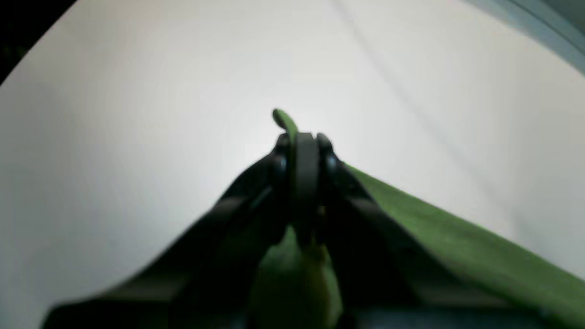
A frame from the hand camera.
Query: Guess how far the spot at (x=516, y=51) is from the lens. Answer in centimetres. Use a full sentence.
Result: From the look of it, the spot at (x=516, y=51) is 35.4cm from the camera.
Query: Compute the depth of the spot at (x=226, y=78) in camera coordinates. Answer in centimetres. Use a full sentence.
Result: The estimated depth of the spot at (x=226, y=78) from the camera is 24.8cm.
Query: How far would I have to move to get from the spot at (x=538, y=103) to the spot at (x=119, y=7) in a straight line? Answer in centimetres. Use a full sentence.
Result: A straight line from the spot at (x=538, y=103) to the spot at (x=119, y=7) would be 48.9cm long.
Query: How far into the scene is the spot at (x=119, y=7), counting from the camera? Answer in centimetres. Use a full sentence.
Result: Measured from the camera, the spot at (x=119, y=7) is 25.3cm away.
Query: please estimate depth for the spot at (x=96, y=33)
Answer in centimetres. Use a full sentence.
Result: The spot at (x=96, y=33) is at a depth of 24.0cm.
